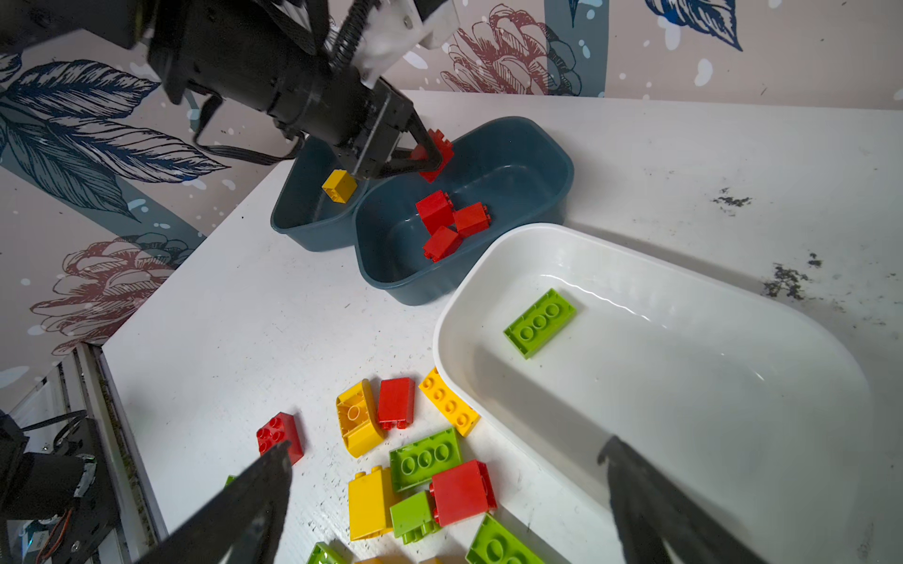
Would a 70 millimeters advance of the TCP along its approach vector fall short of the yellow curved plastic brick near (362, 433)? Answer yes or no. Yes
What lateral correction lines the TCP up with the yellow lego near (437, 396)? [mm] Left 10 millimeters
what correction lines the end effector up with the red plastic brick near (459, 488)? horizontal and vertical
[mm] Right 8 millimeters; down 152 millimeters
tcp to the white container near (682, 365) along the approach axis, how far
[mm] About 132 millimeters
Is the gripper going to be short of the yellow lego near (437, 396) even after moving 86 millimeters in the direction it points? Answer yes or no. Yes
Would the red plastic brick near (459, 488) remain out ahead of the end effector after it moves 100 millimeters forward? Answer yes or no. No
The yellow curved plastic brick near (362, 433) — left of the gripper or not? Answer yes or no. Yes
Quick one: lateral offset from the jaws to the white container? [mm] Right 187 millimeters
